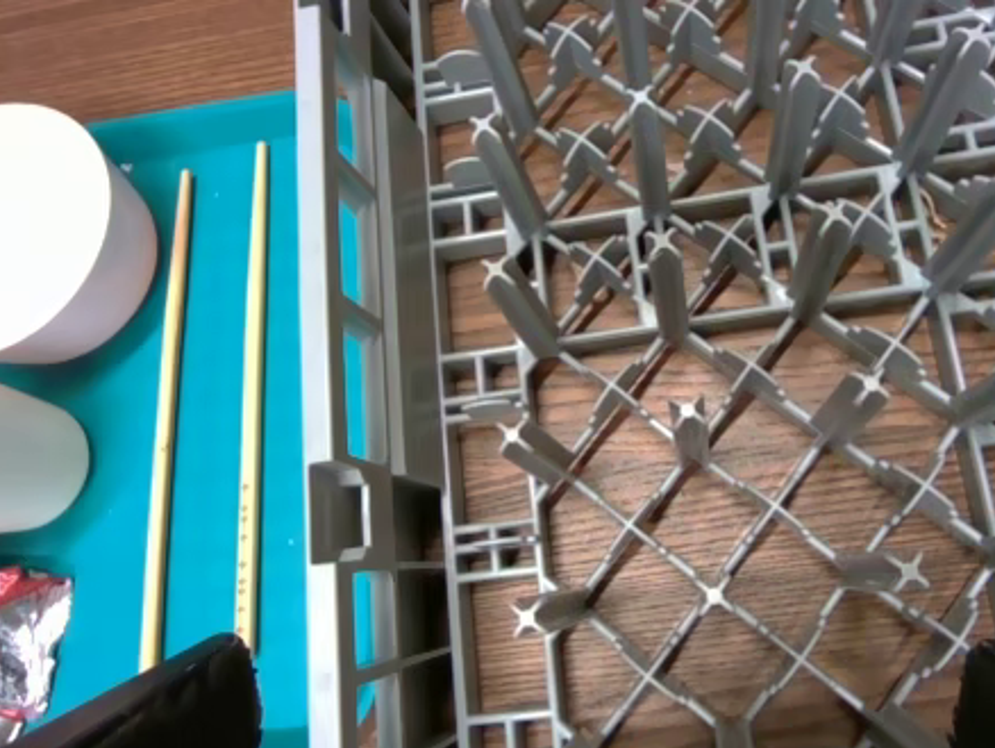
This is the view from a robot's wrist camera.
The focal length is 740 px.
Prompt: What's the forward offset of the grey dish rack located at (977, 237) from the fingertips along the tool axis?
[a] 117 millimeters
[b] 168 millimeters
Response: [b] 168 millimeters

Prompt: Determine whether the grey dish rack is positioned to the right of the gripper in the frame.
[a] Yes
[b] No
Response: [a] Yes

